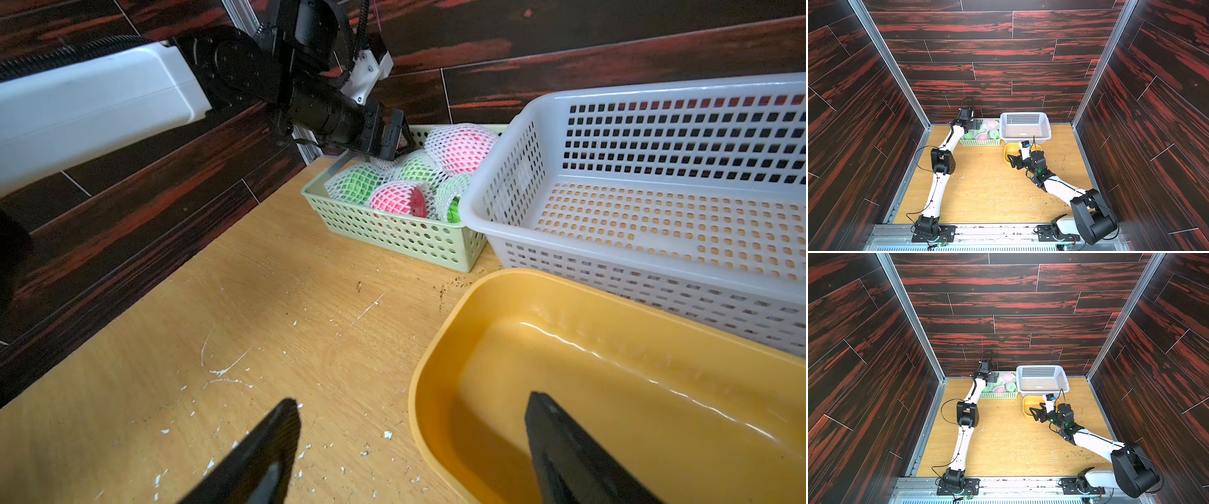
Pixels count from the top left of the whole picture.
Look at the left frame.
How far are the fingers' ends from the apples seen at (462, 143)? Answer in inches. 13.9 inches.
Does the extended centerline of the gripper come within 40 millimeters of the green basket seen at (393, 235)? Nope.
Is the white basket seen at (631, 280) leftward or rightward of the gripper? Right.
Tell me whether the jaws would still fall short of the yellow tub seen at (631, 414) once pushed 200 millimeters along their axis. Nope.
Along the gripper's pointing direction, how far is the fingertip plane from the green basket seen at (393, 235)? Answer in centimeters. 28.4 centimeters.
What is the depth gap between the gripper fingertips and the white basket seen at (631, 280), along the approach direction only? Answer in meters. 0.123 meters.
